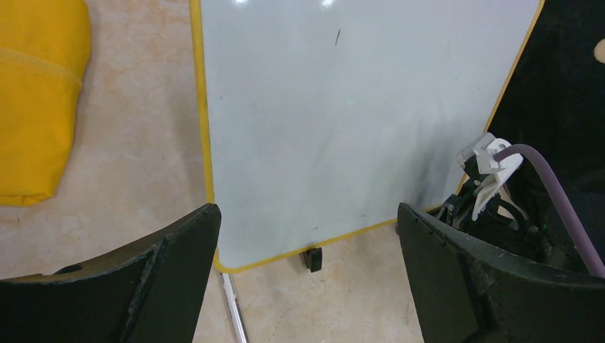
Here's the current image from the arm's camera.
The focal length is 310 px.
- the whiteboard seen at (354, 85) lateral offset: 1.5 inches right
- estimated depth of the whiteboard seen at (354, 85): 10.0 inches
